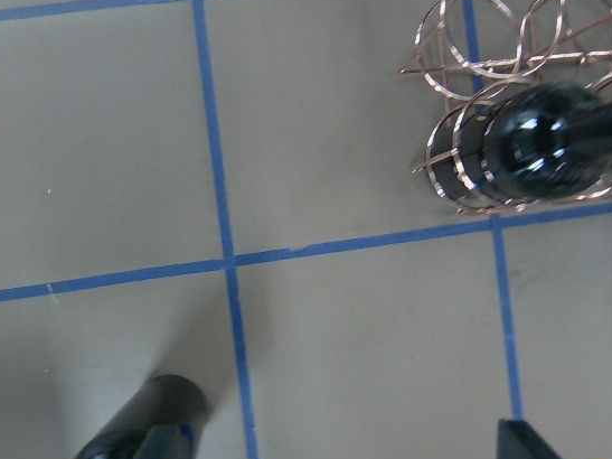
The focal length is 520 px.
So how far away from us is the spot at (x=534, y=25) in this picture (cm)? 47.9
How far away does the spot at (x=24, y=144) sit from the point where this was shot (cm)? 44.4
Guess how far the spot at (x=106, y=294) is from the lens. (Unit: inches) 17.6
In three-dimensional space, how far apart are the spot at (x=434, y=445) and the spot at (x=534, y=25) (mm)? 395
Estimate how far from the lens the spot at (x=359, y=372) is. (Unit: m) 0.463
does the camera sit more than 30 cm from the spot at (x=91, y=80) Yes.
